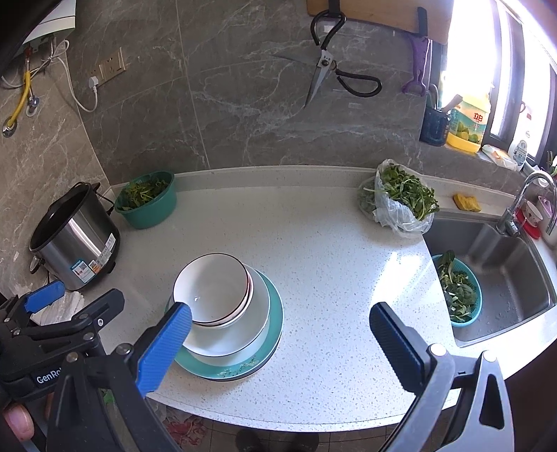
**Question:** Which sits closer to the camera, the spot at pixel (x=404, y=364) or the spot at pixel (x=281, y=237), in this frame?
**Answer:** the spot at pixel (x=404, y=364)

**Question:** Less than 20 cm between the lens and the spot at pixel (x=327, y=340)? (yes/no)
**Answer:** no

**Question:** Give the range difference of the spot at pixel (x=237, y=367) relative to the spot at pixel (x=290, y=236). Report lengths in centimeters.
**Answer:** around -21.8 cm

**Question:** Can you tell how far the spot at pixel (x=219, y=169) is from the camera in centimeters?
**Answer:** around 58.8 cm

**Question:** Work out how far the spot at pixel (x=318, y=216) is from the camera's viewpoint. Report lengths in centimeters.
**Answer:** around 50.3 cm

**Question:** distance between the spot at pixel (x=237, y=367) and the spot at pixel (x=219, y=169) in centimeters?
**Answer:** around 50.7 cm

